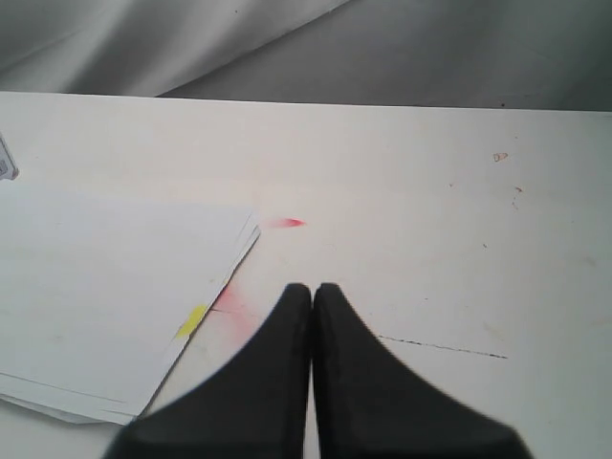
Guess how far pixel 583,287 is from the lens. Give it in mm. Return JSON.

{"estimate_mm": 350}

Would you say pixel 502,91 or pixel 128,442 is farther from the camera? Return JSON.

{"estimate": "pixel 502,91"}

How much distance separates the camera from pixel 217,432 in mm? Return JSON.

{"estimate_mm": 54}

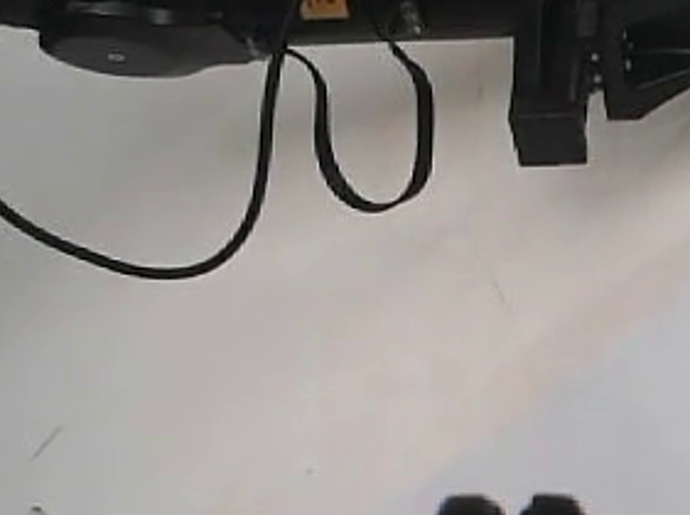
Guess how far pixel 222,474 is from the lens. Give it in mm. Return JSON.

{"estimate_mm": 478}

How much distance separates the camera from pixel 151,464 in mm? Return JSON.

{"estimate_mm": 511}

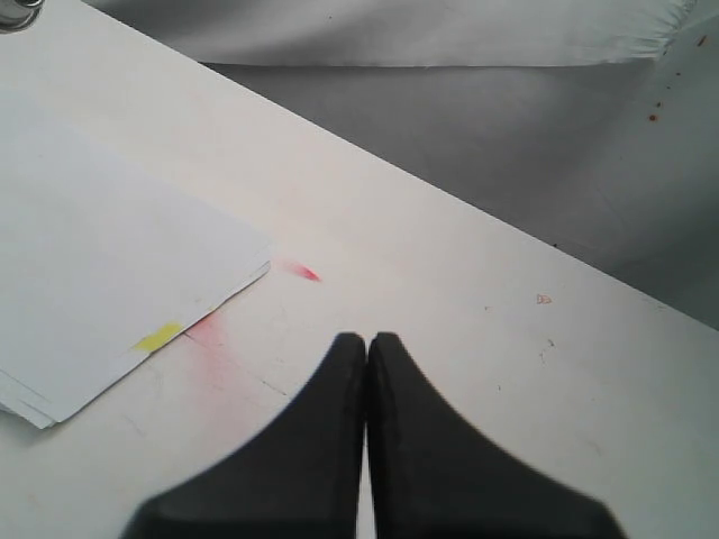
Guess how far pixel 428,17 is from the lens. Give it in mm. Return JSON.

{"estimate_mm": 846}

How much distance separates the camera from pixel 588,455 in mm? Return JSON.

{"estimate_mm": 390}

